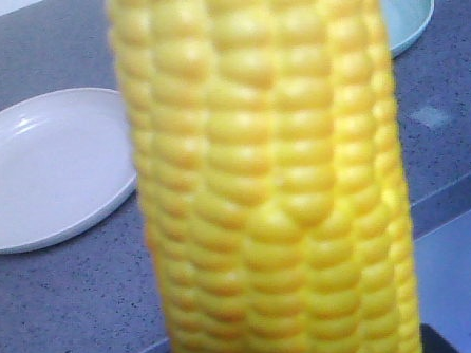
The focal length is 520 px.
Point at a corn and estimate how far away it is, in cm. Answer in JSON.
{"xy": [261, 106], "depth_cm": 6.8}
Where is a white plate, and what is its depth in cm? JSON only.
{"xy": [57, 171], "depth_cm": 47.2}
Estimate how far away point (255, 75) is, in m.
0.067
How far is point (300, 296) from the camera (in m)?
0.076
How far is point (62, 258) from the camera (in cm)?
41.5
